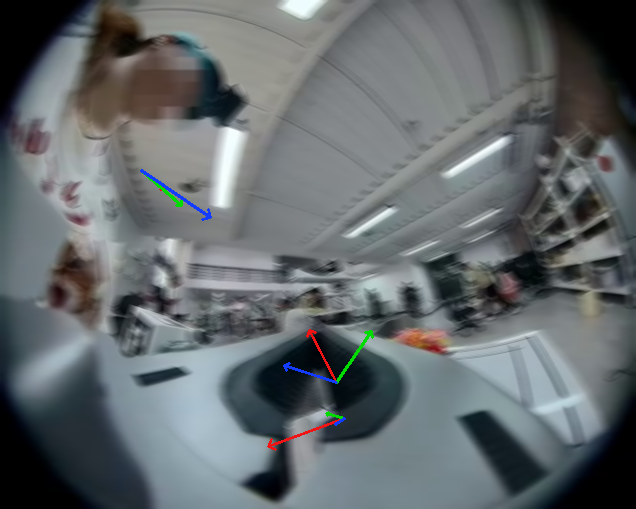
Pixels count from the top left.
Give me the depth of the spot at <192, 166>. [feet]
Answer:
Close to 5.0 feet.
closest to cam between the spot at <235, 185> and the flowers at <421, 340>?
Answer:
The flowers at <421, 340> are closer to the camera.
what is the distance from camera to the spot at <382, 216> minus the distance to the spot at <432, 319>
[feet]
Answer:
Depth difference is -4.2 feet.
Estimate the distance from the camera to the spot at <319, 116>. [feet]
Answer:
About 4.4 feet from the camera.
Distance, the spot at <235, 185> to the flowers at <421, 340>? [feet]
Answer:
Somewhere around 8.6 feet.
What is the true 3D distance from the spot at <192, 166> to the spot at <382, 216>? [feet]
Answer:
That's roughly 10.5 feet.
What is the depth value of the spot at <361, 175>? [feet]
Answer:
Somewhere near 7.3 feet.
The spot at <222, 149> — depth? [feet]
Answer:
That's 3.8 feet.
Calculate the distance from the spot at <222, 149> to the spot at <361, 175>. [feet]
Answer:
I get 6.4 feet.
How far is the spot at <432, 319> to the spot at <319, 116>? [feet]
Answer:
Looks like 19.0 feet.
